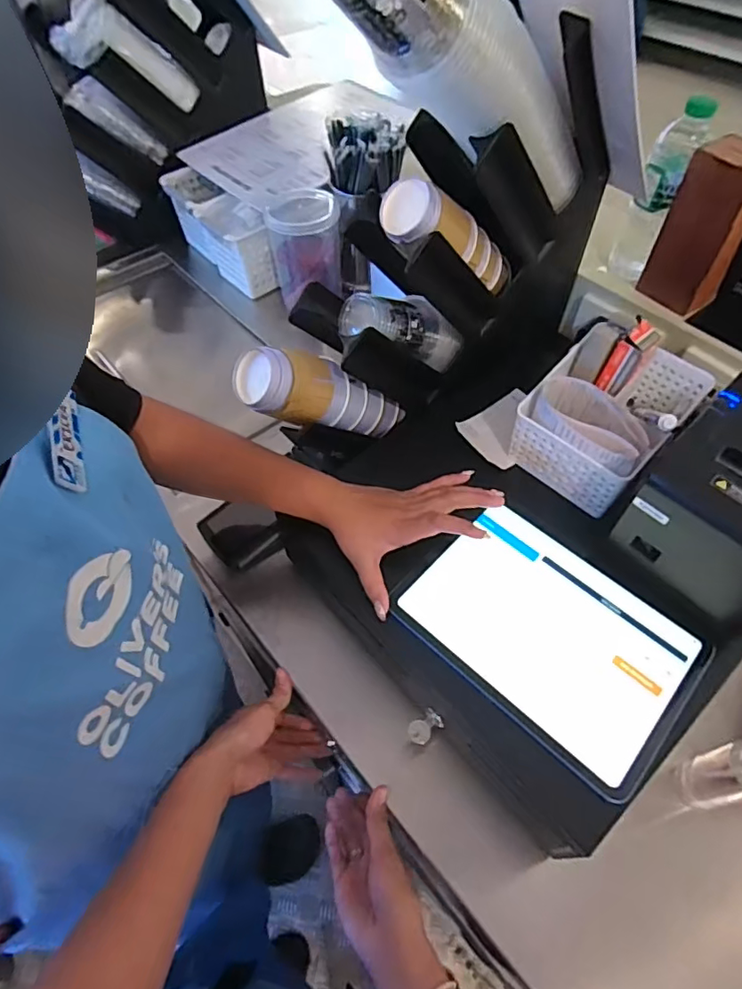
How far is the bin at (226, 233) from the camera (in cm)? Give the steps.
Edges: (163, 176), (278, 287)
Real span ≈ 28.6 cm
Span in the image = sqrt((278 - 163)^2 + (287 - 176)^2) = 160 px
Focal length ≈ 540 px
Distance = focal length * real span / span in the image = 540 * 28.6 / 160 = 96.5 cm
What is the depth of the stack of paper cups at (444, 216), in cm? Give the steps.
Edges: (385, 192), (502, 289)
Real span ≈ 16.8 cm
Span in the image = sqrt((502 - 385)^2 + (289 - 192)^2) = 152 px
Distance = focal length * real span / span in the image = 540 * 16.8 / 152 = 59.7 cm
